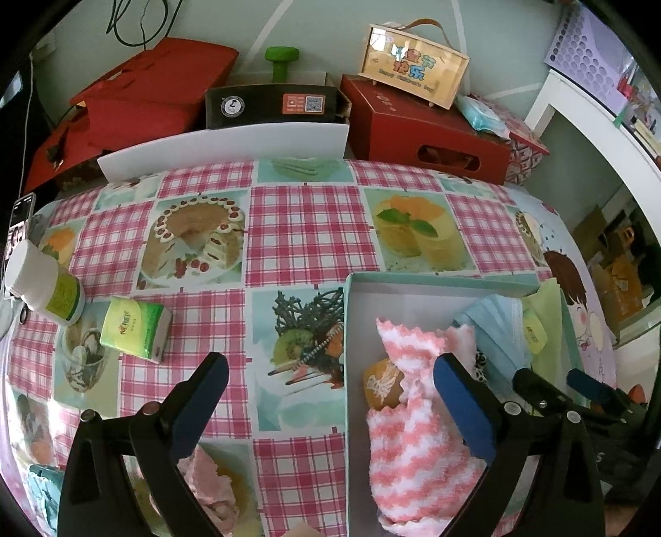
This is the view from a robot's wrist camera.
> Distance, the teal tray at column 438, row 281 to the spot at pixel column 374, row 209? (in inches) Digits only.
4.4
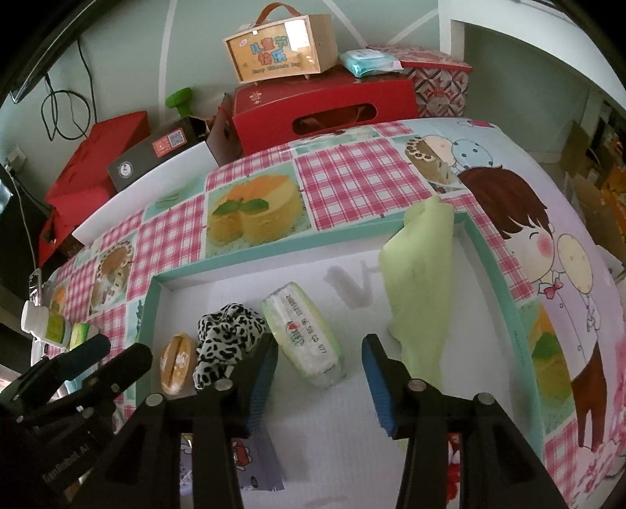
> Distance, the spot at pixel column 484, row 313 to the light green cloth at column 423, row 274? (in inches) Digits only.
2.5
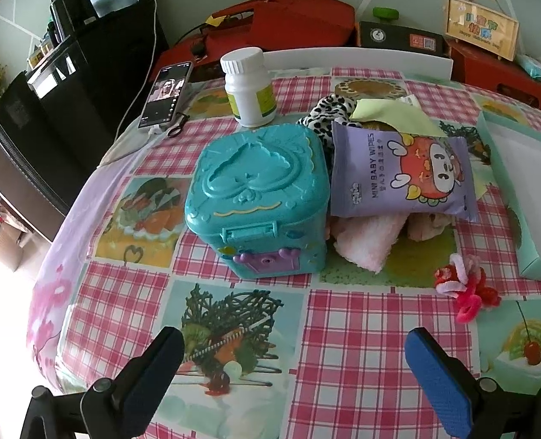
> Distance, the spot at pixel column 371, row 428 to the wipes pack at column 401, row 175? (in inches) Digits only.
6.1
